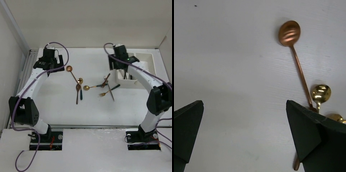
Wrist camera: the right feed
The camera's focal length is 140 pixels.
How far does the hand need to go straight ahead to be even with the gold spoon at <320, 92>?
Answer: 101 mm
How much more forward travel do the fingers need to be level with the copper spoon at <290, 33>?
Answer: 179 mm
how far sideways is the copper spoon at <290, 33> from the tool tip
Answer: 89 mm right
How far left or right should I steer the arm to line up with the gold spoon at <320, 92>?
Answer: 162 mm right
